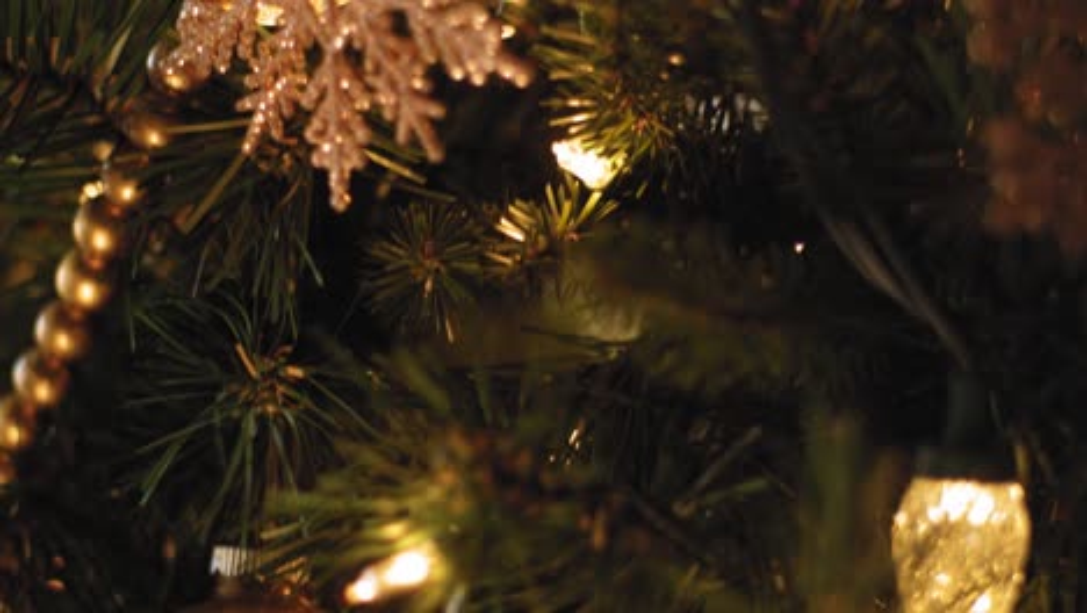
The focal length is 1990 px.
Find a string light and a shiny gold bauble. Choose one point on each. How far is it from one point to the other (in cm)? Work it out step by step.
String light: pixel (391, 577), depth ≈ 26.1 cm
Shiny gold bauble: pixel (98, 231), depth ≈ 31.9 cm
Difference in the image plane ≈ 7.0 cm
Depth difference = 31.9 − 26.1 = 5.8 cm
Straight-line distance = √(difference in the image plane² + depth difference²) = √(7.0² + 5.8²) = 9.1 cm
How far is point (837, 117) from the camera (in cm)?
30.3
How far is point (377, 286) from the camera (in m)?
0.361
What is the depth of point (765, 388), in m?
0.320
